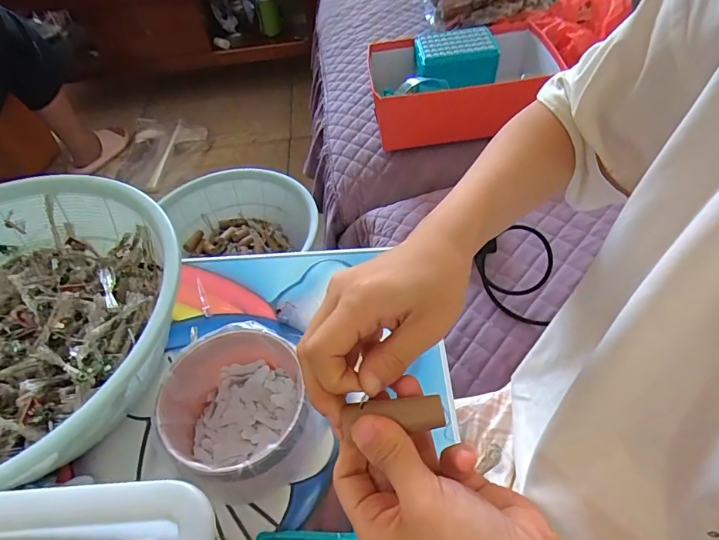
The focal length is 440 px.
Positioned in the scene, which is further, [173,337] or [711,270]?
[173,337]

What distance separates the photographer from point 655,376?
0.790 ft

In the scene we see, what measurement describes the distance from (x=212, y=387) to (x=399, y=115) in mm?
500

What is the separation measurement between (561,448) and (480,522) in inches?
5.00

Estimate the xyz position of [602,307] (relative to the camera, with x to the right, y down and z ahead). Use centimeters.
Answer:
(16.6, 2.6, 30.1)

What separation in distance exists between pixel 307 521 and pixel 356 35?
99.9cm

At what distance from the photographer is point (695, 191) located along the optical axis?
23.1cm

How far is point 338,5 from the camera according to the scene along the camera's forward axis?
45.51 inches

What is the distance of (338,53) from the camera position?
0.994m

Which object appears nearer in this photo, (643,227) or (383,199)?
(643,227)

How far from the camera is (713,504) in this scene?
0.216m

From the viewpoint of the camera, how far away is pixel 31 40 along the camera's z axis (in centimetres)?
119.4

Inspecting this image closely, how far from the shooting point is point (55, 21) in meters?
1.663

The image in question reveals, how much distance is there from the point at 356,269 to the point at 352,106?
69.1 centimetres

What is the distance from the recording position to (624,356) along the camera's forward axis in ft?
0.810

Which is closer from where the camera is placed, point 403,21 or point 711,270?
point 711,270

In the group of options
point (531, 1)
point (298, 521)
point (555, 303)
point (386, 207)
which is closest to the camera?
point (298, 521)

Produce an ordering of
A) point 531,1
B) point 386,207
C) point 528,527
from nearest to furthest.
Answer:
point 528,527 → point 386,207 → point 531,1

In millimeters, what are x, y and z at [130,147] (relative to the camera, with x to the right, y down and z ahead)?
(-785, -420, 1513)

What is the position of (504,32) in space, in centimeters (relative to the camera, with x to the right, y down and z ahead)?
(25.6, -42.0, 78.0)

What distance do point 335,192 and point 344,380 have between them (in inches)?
23.37

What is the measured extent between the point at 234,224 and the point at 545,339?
68.4 cm

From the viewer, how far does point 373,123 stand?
80.4 cm
